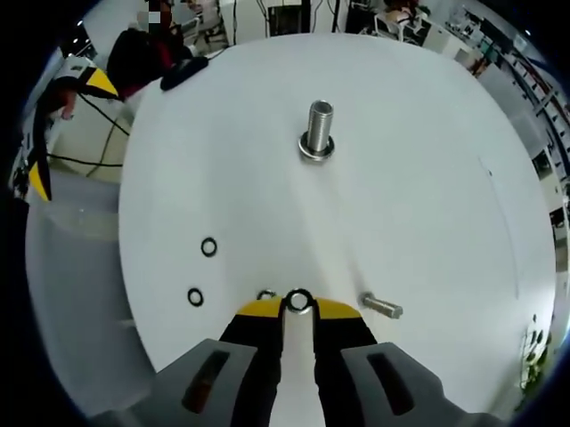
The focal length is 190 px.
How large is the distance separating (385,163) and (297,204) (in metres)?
0.111

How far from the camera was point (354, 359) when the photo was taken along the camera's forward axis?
0.163 ft

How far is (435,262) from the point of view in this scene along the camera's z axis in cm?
15.5

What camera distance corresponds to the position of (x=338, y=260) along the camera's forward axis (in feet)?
0.529

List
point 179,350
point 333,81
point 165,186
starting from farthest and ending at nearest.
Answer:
point 333,81 > point 165,186 > point 179,350

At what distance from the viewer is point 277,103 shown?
0.701 feet

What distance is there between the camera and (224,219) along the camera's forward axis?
174 mm

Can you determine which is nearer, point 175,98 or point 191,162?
point 191,162

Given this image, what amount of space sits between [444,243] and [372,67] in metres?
0.325

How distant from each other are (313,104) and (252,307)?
0.144 metres

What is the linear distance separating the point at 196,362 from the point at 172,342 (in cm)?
15.9

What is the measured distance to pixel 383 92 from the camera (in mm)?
223

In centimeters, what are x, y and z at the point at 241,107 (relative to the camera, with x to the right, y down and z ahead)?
(-6.6, -14.7, 21.4)

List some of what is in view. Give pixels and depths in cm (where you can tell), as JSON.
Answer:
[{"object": "small bolt", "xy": [384, 307], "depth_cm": 10.6}, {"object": "small washer", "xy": [299, 299]}]

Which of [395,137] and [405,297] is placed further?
[395,137]

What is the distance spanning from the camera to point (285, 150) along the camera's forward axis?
0.192 meters

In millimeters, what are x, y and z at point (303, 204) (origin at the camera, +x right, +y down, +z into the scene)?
(11, -13, 176)

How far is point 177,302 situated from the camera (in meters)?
0.152
